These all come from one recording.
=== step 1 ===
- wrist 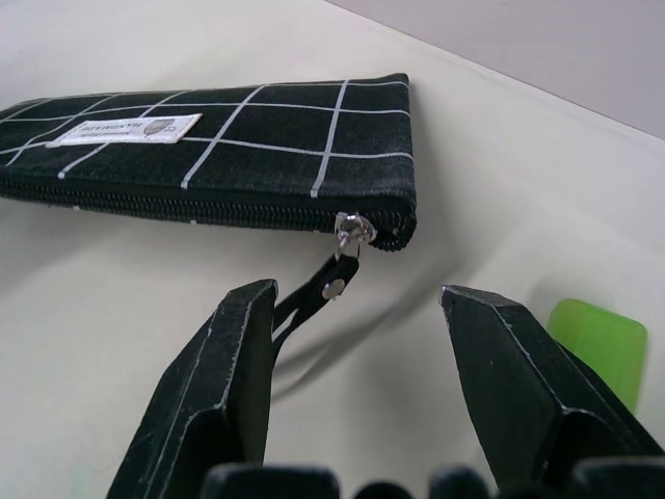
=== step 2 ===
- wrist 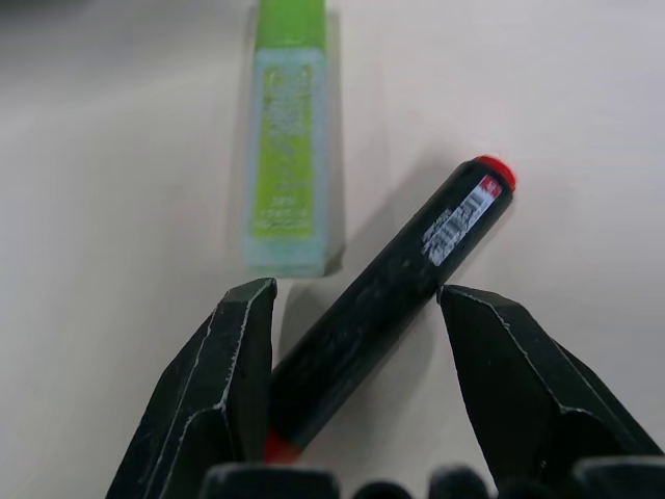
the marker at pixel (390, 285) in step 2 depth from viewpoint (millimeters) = 108
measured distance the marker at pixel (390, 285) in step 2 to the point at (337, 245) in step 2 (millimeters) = 25
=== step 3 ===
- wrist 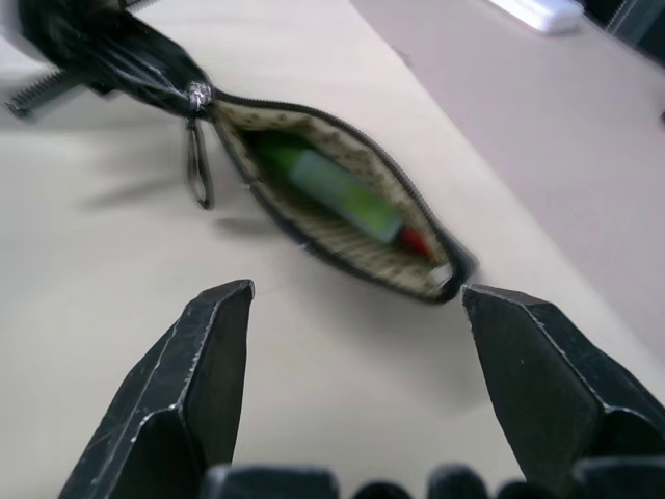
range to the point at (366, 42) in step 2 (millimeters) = 158
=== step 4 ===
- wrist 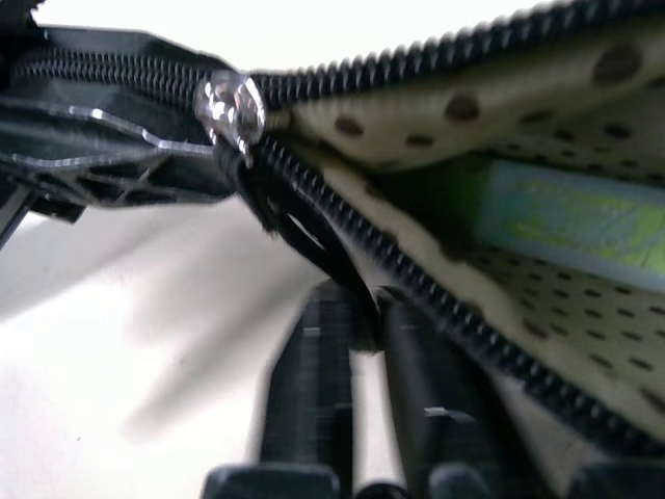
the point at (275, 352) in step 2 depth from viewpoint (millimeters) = 114
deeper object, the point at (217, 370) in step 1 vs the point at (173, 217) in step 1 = point at (173, 217) in step 1
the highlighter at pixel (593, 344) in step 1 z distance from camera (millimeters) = 119
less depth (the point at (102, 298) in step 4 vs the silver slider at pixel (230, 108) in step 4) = silver slider at pixel (230, 108) in step 4
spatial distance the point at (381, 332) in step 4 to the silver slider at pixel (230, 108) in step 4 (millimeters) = 52
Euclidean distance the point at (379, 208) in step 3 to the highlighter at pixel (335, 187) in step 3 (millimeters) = 26
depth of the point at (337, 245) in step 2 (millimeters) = 126
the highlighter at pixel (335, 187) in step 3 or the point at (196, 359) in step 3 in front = point at (196, 359) in step 3
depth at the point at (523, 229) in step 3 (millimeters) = 305
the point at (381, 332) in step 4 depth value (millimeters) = 86
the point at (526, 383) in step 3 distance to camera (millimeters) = 74
